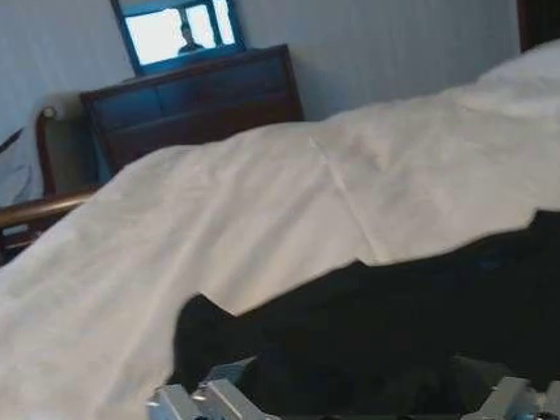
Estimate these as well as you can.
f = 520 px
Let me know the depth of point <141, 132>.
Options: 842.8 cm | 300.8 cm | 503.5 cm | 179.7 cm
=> 300.8 cm
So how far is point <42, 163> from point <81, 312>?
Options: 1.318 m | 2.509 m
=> 2.509 m
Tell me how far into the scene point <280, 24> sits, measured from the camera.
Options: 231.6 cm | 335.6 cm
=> 335.6 cm
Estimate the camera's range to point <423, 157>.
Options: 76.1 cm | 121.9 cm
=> 76.1 cm
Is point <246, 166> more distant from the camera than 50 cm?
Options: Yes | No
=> Yes
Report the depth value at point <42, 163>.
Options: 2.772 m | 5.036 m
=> 2.772 m
